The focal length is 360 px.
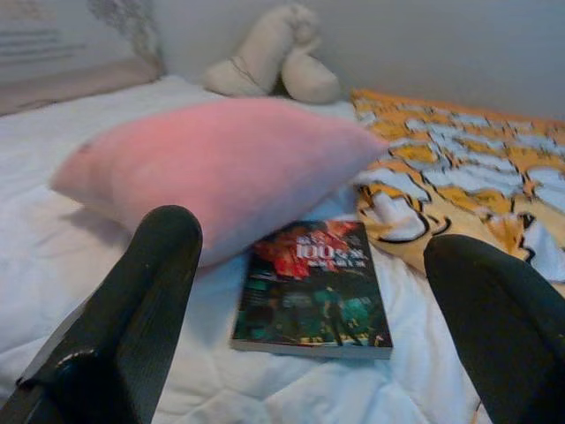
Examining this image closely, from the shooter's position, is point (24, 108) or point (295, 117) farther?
point (24, 108)

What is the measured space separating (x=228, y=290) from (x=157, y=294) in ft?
1.000

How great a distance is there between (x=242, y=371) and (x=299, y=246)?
0.162 m

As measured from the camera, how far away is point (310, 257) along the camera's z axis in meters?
0.410

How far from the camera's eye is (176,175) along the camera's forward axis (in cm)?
32.8

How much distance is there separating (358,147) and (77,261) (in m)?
0.378

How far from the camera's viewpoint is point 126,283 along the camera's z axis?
0.066 metres

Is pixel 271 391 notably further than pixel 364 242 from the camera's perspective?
No

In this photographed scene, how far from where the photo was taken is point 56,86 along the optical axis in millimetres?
941

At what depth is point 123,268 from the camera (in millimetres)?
71

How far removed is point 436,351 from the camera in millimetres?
325

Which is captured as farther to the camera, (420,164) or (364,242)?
(420,164)

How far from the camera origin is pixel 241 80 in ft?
3.897

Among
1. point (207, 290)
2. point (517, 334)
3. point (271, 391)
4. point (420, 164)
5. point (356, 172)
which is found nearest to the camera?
point (517, 334)

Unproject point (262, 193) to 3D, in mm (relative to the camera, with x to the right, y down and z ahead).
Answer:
(-22, -21, 365)

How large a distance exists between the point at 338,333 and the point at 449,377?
0.101 metres

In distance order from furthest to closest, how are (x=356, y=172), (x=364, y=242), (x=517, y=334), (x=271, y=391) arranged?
(x=356, y=172)
(x=364, y=242)
(x=271, y=391)
(x=517, y=334)

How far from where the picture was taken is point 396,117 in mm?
1071

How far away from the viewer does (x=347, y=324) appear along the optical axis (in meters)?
0.326

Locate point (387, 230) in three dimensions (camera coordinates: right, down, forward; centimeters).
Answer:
(12.8, 1.9, 44.3)

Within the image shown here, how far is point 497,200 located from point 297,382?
495 millimetres

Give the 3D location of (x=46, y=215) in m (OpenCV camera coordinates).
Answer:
(-0.299, 0.001, 0.451)

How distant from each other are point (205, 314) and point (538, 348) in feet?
1.024
